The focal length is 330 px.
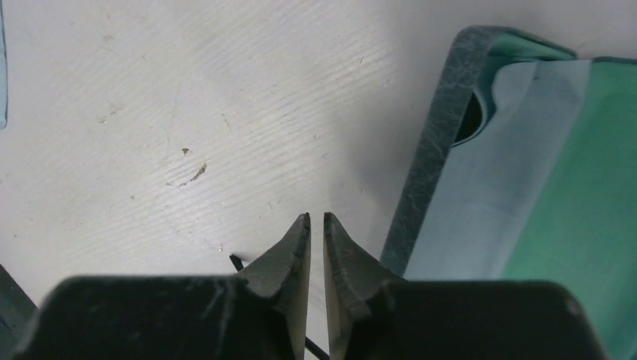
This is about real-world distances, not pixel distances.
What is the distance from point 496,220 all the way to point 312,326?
5.73 inches

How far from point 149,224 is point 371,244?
159mm

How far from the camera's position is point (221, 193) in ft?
0.697

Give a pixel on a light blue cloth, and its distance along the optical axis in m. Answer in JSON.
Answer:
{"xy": [511, 164], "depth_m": 0.156}

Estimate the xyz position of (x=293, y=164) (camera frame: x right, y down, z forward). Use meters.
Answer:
(-0.014, -0.009, 0.194)

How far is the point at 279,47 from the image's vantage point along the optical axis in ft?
0.564

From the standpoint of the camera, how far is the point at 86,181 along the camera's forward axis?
23.4 cm

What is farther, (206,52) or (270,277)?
(206,52)

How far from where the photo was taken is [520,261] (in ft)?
0.576

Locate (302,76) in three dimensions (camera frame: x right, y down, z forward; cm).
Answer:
(-0.8, -5.6, 17.5)

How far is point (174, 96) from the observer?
19.6cm

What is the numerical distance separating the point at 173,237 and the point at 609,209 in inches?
10.30

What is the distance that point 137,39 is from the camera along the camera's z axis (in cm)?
18.8

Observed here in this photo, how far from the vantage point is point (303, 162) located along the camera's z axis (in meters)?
0.192

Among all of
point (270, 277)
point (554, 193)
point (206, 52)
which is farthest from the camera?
point (206, 52)

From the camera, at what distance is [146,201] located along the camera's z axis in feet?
0.749

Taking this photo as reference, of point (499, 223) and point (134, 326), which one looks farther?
point (499, 223)

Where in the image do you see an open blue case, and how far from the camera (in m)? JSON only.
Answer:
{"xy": [428, 149], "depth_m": 0.129}

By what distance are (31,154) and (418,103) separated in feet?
0.889
